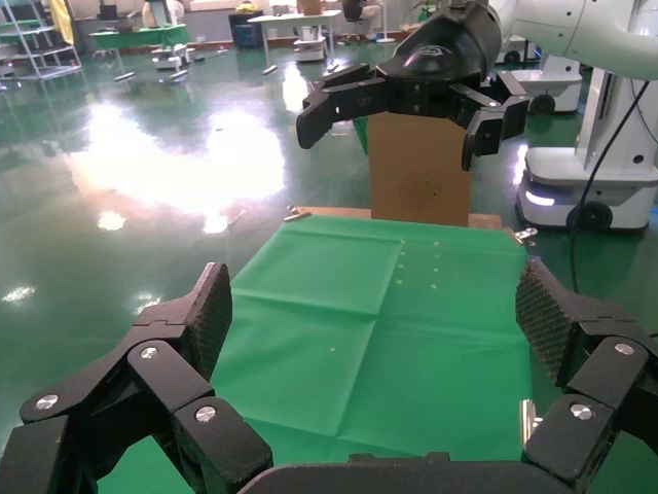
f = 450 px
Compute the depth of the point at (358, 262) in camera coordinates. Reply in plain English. Somewhere near 0.960 meters.
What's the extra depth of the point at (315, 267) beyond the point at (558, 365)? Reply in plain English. By about 0.824 meters.
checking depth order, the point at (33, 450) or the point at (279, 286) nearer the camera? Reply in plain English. the point at (33, 450)
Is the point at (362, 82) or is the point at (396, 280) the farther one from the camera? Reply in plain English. The farther one is the point at (396, 280).
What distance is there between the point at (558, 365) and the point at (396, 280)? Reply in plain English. Somewhere around 0.789 meters.
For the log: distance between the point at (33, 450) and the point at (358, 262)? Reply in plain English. Close to 0.885 meters.
